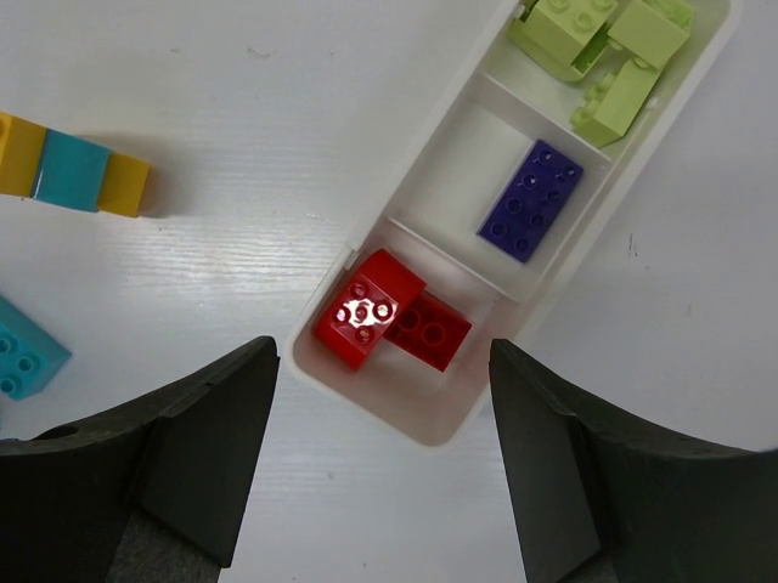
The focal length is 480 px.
From end to end, how long is the purple brick at [547, 179] (m)?
0.063 m
How far does the long white divided plastic tray at [501, 103] lie from the point of view of this shot (m)?
0.258 m
Grasp planning: width of the purple brick at [547, 179] (m)?
0.032 m
I'd like the distance from the camera to the purple brick at [547, 179]. (Unit: m)
0.269 m
